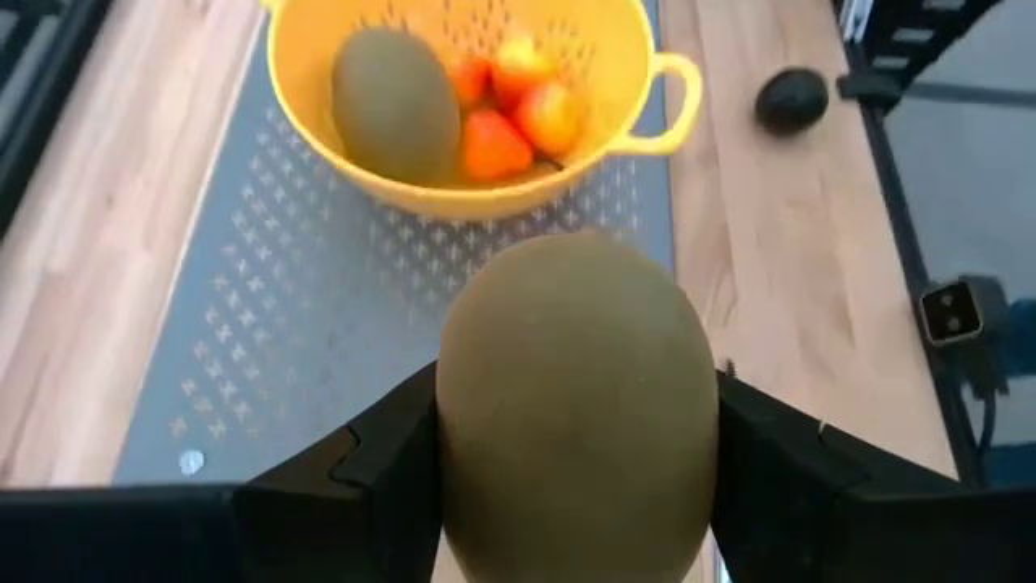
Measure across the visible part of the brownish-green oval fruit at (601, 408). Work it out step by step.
True span ≈ 4.3 cm
Endpoints: (439, 408), (716, 408)
Apparent span = 716 − 439 = 277 px
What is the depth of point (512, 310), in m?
0.079
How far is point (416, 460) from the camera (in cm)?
7.6
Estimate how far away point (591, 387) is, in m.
0.074
